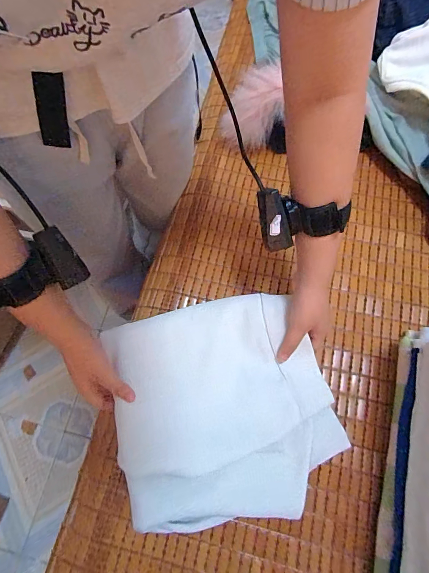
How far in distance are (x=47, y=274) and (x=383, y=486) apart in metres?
0.496

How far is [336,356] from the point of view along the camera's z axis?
1.681 ft

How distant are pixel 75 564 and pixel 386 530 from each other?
39.6 centimetres

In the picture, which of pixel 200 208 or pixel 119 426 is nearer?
pixel 119 426

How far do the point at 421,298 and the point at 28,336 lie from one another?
1.063 metres

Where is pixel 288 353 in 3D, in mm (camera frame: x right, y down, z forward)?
(101, 91, 454)

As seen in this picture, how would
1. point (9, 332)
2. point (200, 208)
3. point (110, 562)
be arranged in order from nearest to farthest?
point (110, 562) → point (200, 208) → point (9, 332)

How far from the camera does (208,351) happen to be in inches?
18.56

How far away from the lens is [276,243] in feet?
1.296

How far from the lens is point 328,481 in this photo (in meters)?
0.457

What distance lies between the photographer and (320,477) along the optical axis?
0.459 meters

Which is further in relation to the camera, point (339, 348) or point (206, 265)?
point (206, 265)

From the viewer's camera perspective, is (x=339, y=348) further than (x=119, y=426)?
Yes

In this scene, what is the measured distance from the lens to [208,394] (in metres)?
0.450

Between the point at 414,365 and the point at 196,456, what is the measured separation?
30.5cm

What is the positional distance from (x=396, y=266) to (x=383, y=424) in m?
0.253

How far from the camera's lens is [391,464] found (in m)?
0.434

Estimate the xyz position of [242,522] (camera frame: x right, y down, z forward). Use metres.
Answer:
(0.037, 0.312, 0.442)

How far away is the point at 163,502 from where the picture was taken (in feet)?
1.288

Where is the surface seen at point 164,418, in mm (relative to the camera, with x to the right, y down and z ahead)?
(-65, 169, 430)

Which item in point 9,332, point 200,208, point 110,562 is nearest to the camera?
point 110,562

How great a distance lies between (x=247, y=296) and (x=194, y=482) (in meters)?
0.250

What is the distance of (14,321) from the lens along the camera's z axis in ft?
3.287
